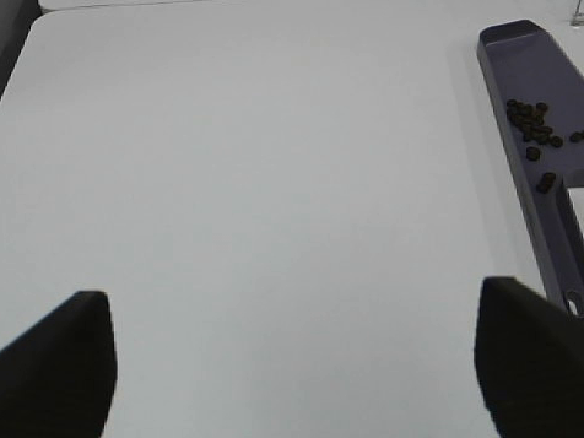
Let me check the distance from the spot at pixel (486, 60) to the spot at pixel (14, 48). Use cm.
Best guess: 53.6 centimetres.
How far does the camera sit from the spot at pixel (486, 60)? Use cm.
Its depth is about 54.1 centimetres.
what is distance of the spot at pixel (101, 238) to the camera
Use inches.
17.8 inches.
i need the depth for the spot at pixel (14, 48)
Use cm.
The depth is 70.8 centimetres.
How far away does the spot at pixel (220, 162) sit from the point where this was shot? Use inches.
Roughly 19.5 inches from the viewpoint.
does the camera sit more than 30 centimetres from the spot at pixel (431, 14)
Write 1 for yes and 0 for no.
1
